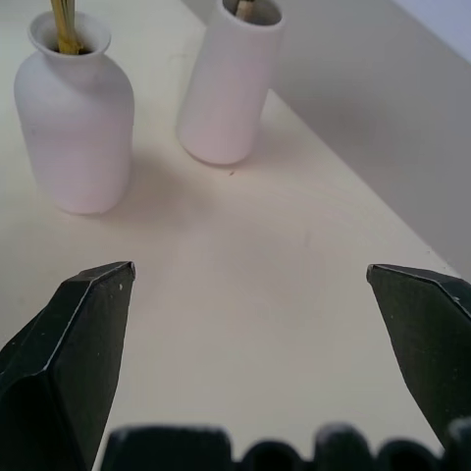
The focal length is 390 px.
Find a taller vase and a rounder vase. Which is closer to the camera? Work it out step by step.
Taller vase: at (228, 82), depth: about 33.8 cm
Rounder vase: at (77, 117), depth: about 24.5 cm
Depths: 24.5 < 33.8
Closer to the camera: rounder vase
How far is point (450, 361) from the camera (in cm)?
7.1
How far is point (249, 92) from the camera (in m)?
0.34
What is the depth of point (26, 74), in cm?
23.5
